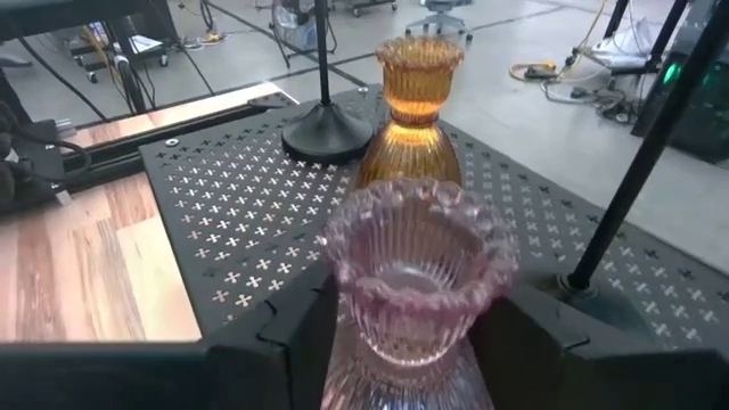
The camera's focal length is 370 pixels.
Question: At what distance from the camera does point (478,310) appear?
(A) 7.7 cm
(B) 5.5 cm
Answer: (A) 7.7 cm

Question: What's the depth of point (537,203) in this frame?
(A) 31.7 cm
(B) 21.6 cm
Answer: (B) 21.6 cm

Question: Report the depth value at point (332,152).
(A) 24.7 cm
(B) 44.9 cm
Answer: (A) 24.7 cm

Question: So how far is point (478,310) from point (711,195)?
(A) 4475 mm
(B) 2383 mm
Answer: (B) 2383 mm

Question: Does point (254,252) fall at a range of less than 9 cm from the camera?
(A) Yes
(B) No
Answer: (B) No

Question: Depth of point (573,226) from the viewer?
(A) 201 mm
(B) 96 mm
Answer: (A) 201 mm

